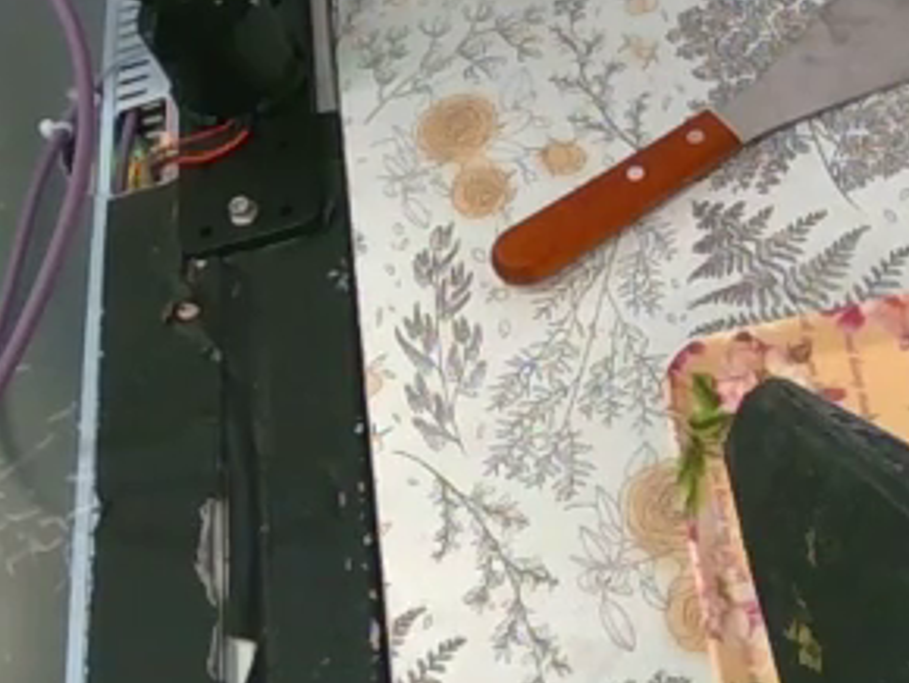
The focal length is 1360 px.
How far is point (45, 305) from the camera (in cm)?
65.1
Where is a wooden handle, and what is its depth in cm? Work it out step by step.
Pixel: (593, 211)
Edge pixels: (500, 272), (727, 126)
Span in pixels = sqrt((727 - 500)^2 + (272 - 126)^2) = 270 px
True span: about 11.5 cm
Depth = focal length * true span / span in pixels = 1360 * 11.5 / 270 = 57.9 cm
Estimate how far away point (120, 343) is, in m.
0.620
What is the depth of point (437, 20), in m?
0.679
